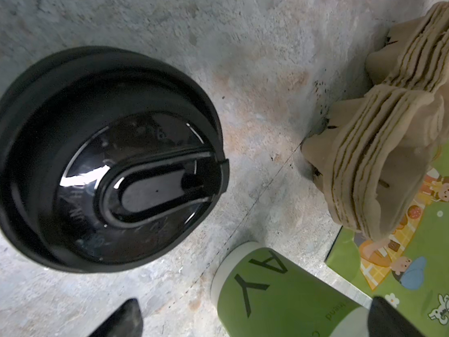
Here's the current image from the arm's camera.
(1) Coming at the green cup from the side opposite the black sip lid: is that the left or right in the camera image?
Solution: Right.
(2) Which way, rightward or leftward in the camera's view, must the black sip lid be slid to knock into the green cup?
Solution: Rightward.
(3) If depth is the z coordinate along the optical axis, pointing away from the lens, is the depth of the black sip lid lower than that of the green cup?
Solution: Yes.
